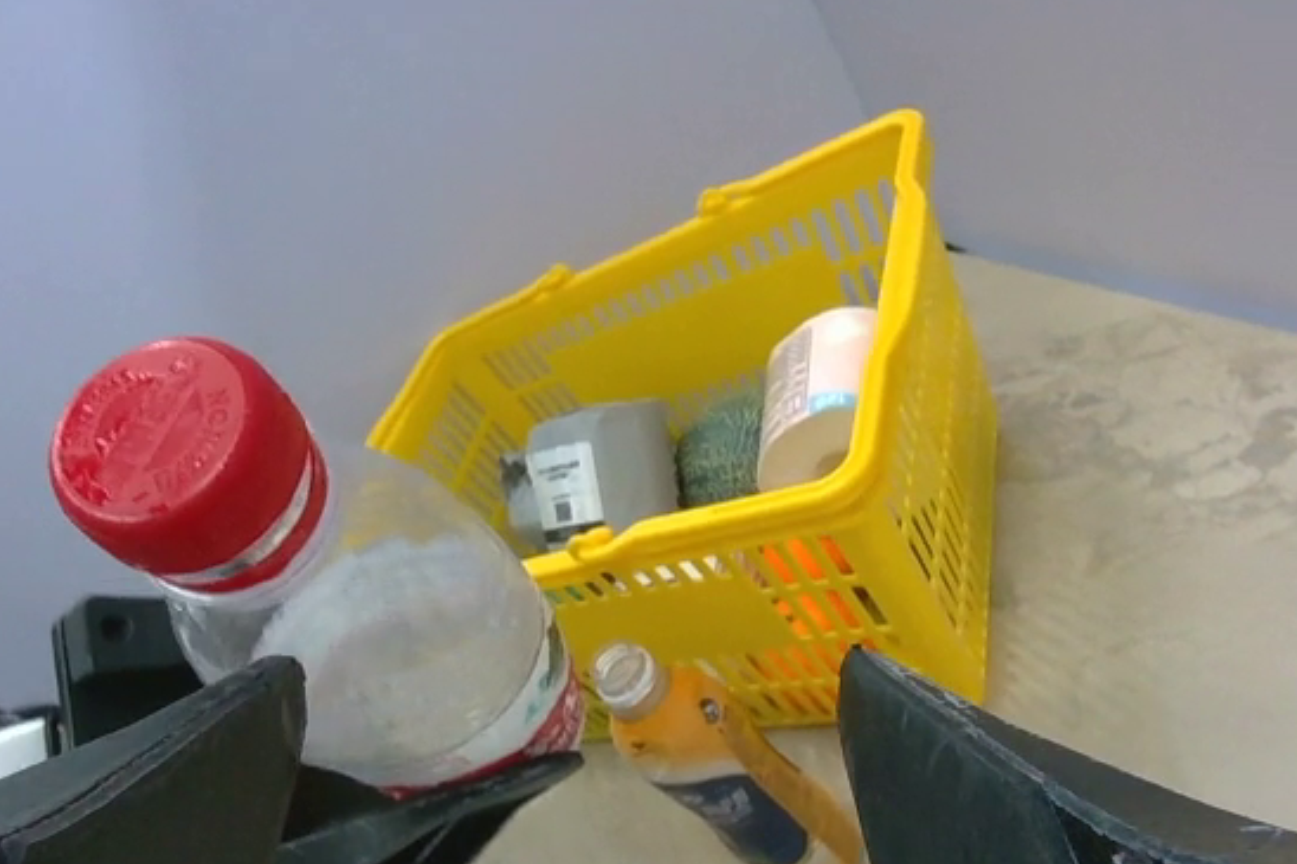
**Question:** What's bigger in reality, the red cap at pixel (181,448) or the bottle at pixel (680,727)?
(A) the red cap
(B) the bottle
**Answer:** B

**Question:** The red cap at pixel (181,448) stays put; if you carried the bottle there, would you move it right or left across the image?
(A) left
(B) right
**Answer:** A

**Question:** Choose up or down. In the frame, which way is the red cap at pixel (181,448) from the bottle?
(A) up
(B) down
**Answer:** A

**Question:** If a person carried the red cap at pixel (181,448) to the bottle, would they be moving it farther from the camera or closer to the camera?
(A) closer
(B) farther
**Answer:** B

